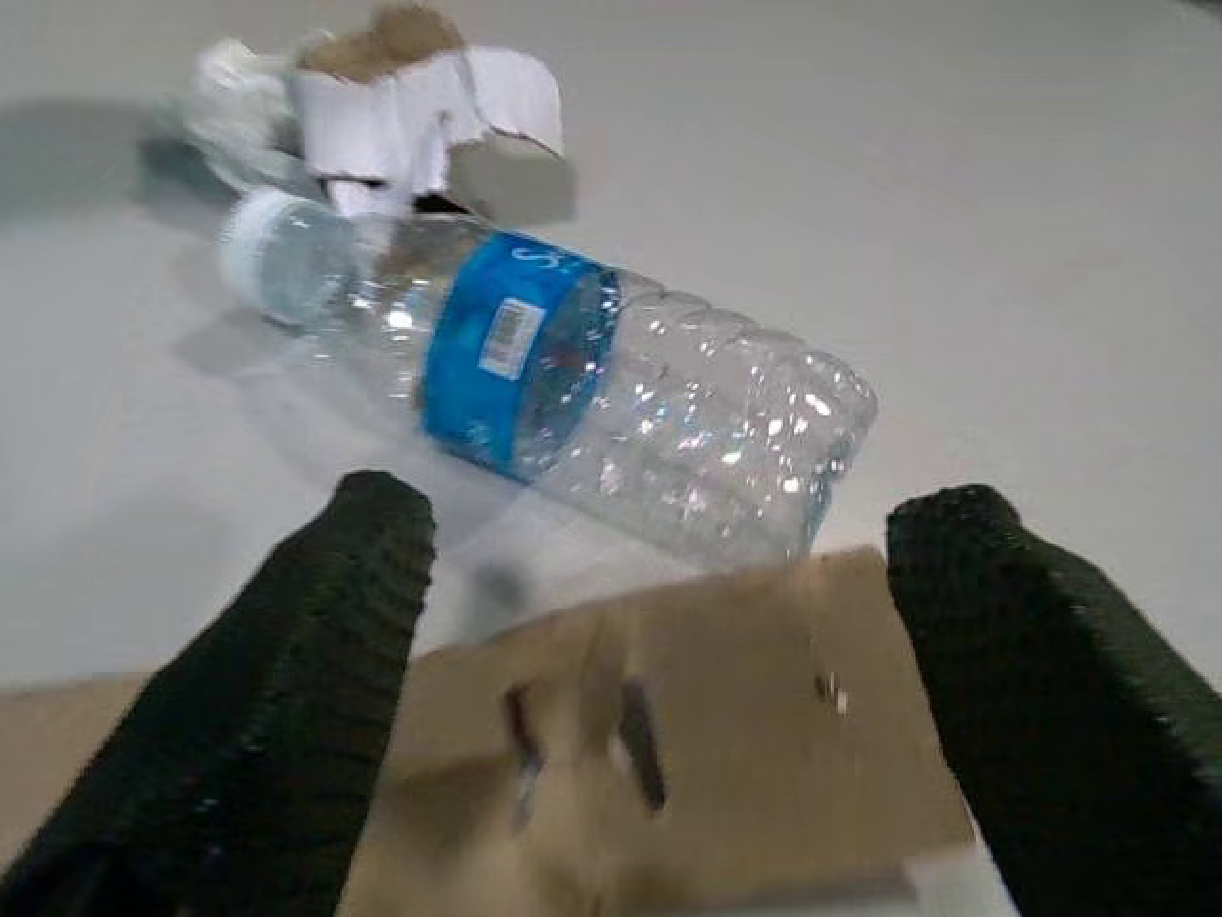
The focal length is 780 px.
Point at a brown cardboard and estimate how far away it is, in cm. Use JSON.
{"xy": [799, 755], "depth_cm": 13.2}
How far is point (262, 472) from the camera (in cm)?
17.2
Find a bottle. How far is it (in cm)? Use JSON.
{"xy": [684, 421], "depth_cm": 16.4}
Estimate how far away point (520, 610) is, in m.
0.157
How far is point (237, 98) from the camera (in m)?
0.246
